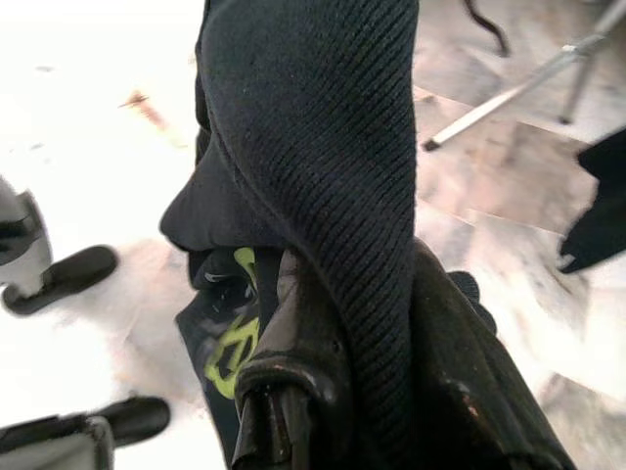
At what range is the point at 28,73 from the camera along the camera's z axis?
0.879 meters

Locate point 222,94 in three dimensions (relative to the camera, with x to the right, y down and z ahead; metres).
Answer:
(-0.018, -0.028, 0.081)

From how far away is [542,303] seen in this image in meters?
0.912

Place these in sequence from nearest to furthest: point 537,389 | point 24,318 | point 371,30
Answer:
point 371,30
point 24,318
point 537,389

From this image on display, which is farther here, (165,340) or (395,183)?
(165,340)

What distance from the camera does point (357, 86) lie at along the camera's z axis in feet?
0.204

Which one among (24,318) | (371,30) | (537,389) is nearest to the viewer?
(371,30)

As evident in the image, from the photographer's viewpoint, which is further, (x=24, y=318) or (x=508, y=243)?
(x=508, y=243)

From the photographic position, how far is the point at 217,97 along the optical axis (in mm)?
82

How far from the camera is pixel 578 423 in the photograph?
33.12 inches

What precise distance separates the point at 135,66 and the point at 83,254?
1.564ft

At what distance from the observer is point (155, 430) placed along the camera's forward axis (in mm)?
665

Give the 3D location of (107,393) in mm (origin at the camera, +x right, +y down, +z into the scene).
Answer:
(-356, 282, 681)

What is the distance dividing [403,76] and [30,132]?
39.20 inches

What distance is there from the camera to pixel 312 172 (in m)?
0.063

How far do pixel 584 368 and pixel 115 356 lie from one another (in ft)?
3.213

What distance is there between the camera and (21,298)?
0.673m

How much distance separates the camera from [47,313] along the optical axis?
706mm

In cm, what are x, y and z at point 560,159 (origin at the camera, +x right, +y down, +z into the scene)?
(66.9, -19.1, 105.9)

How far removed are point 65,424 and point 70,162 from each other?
612mm

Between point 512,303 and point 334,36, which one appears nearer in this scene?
point 334,36

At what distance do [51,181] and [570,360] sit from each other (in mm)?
1178
